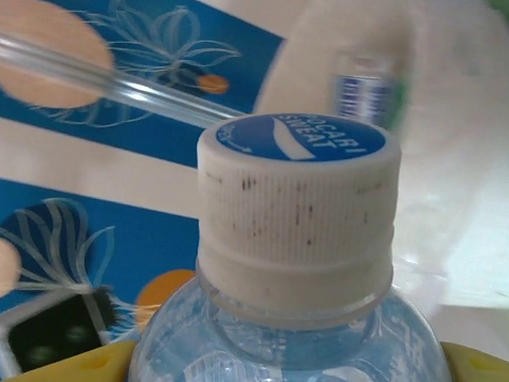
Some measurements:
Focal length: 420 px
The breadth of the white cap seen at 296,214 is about 0.03 metres.
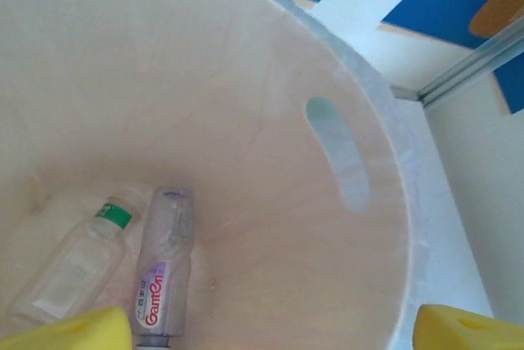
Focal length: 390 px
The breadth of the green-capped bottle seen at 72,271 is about 0.06 metres.
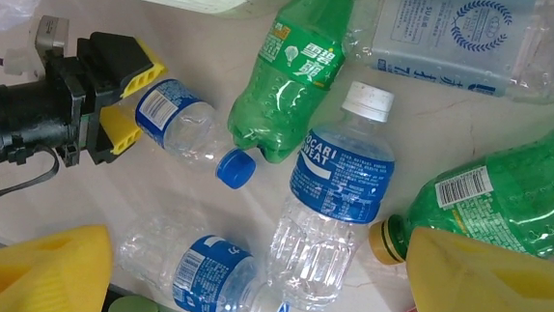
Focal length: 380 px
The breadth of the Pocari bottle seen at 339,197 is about 0.06 metres.
